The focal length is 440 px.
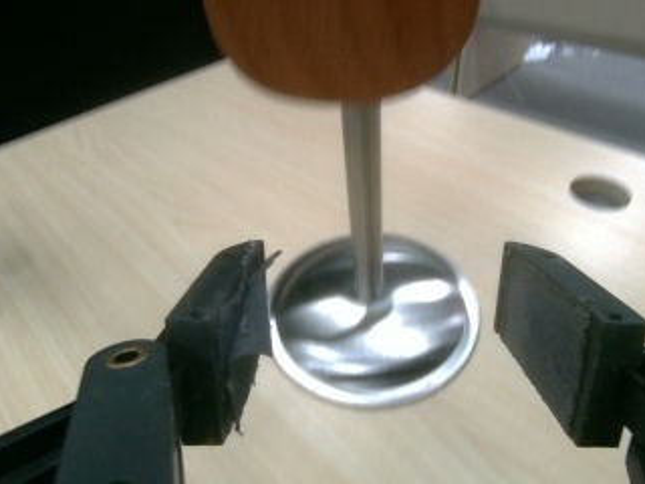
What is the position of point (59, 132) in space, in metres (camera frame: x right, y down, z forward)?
(-0.314, -0.132, 0.536)

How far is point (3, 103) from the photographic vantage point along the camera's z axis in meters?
0.83

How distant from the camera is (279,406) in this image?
0.26 meters

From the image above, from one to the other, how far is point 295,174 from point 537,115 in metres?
2.04

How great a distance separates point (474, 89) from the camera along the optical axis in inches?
83.50

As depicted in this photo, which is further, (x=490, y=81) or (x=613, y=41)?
(x=490, y=81)

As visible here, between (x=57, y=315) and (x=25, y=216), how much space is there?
146 millimetres

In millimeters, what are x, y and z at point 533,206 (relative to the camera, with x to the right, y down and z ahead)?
(180, -30, 365)

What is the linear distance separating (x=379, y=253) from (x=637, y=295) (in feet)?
0.60

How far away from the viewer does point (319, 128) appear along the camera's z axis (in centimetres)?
48.7

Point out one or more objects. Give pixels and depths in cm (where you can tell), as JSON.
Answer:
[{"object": "spatula blade", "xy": [345, 41]}, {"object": "pole", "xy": [359, 192], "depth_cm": 24.6}]

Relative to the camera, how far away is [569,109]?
2094 millimetres

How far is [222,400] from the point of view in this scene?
2.92 inches

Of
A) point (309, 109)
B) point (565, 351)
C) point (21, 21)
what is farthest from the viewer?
point (21, 21)

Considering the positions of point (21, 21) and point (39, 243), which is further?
point (21, 21)

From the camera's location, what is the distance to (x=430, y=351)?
0.27 metres

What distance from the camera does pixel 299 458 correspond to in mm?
238

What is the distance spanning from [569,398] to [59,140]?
1.922 ft
